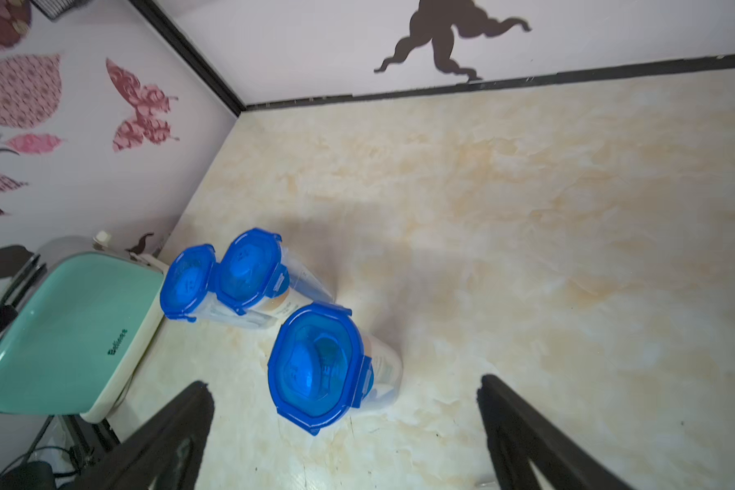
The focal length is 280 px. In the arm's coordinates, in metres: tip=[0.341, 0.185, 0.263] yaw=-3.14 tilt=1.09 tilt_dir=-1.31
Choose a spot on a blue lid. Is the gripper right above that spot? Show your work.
Blue lid: pixel (320, 364)
Spot straight below the gripper: (451, 417)
Offset right in the picture ≈ -0.076 m
Offset up in the picture ≈ 0.031 m
Picture right, in the arm's axes = (cos(yaw), sin(yaw)) = (cos(-3.14), sin(-3.14)) = (-1.000, -0.002)
Picture up, in the arm's axes = (-sin(yaw), cos(yaw)) = (0.002, -1.000)
Move = offset right × picture right + offset up × picture up = -0.076 × (-1.000, -0.002) + 0.031 × (0.002, -1.000) = (0.076, -0.031) m
Goal = tip + move = (0.341, 0.185) + (0.076, -0.031) = (0.417, 0.154) m
Distance to move = √(0.076² + (-0.031)²) = 0.082 m
Lined up (within 0.02 m)? 0.082 ≥ 0.02, so no
